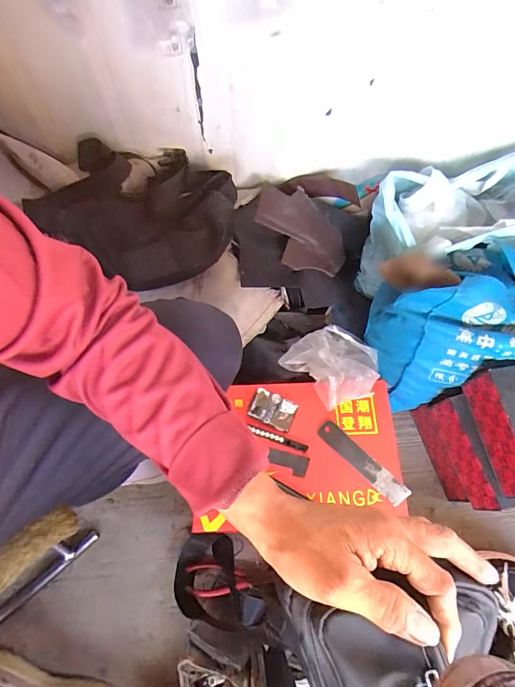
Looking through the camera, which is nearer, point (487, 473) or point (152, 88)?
point (152, 88)

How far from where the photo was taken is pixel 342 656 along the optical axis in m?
0.241

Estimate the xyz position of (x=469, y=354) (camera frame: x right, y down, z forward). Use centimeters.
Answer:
(29.2, 1.5, 53.2)

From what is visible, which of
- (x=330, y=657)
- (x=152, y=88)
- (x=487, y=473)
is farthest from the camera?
(x=487, y=473)

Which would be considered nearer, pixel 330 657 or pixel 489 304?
pixel 330 657

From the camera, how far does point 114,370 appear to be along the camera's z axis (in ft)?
0.962

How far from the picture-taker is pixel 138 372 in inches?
11.66

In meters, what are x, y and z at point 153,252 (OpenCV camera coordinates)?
(-0.160, -0.139, 0.592)

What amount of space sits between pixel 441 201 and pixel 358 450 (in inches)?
15.83

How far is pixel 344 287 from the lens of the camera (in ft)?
2.247

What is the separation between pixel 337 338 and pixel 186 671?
522 millimetres

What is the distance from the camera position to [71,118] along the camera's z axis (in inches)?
19.82

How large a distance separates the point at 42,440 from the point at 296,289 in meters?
0.426

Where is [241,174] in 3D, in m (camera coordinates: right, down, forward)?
(-0.027, -0.285, 0.651)

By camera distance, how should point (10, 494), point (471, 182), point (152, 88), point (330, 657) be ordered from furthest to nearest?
1. point (471, 182)
2. point (152, 88)
3. point (10, 494)
4. point (330, 657)

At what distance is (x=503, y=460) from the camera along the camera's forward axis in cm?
51.6

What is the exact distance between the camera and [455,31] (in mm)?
491

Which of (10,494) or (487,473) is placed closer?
(10,494)

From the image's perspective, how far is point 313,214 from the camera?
2.040 ft

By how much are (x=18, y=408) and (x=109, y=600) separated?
440mm

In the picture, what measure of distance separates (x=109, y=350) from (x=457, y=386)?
0.514 meters

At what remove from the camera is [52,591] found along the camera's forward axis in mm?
608

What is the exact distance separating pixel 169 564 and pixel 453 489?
485 millimetres
